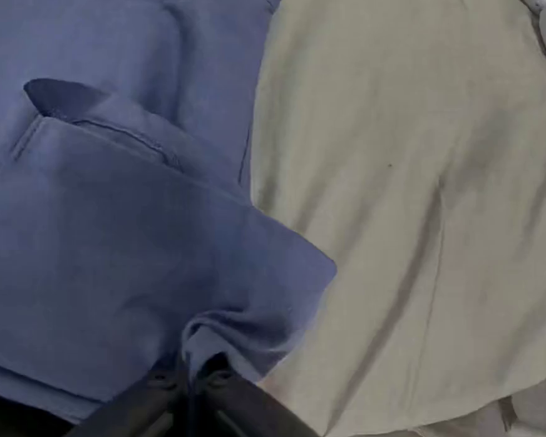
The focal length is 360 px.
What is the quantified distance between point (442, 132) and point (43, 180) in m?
0.18

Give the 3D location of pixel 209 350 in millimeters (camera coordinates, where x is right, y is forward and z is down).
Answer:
(-19, 107, 42)

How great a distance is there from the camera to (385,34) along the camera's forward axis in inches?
7.28

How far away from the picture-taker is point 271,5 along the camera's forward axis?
184 millimetres

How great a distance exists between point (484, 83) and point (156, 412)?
8.83 inches

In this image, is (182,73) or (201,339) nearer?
(201,339)

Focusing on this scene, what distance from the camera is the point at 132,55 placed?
0.527 ft

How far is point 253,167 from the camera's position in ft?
0.48

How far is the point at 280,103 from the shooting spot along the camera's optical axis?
0.516 feet

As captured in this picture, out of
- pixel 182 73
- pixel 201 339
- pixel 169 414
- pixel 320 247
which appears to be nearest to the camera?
pixel 169 414

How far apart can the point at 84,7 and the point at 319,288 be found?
0.21 meters

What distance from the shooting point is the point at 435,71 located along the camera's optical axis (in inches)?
7.02

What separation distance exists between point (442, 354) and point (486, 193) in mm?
75

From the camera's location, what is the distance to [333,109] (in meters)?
0.16

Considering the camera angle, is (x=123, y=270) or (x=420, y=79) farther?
(x=420, y=79)

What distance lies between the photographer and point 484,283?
13.7 cm

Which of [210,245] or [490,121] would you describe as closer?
[210,245]

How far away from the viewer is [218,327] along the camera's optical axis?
113 millimetres

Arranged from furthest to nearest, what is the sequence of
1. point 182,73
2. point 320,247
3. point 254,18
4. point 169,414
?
1. point 254,18
2. point 182,73
3. point 320,247
4. point 169,414

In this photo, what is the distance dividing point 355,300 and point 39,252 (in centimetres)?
12.4

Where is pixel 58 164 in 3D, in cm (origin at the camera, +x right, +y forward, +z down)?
(-9.0, 13.0, -2.3)

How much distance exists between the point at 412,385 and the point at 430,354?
0.01 meters

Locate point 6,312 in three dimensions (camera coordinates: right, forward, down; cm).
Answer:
(-10.3, 11.0, 3.9)
